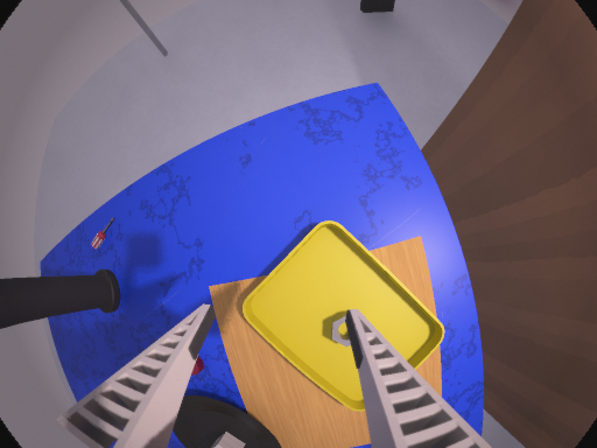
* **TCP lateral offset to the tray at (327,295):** right by 4.6 centimeters
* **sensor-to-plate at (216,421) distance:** 25.6 centimeters
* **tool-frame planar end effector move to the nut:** right by 5.6 centimeters / down by 12.7 centimeters
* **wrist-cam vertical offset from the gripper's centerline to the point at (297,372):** down by 20.3 centimeters
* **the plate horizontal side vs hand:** left
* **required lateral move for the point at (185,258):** left
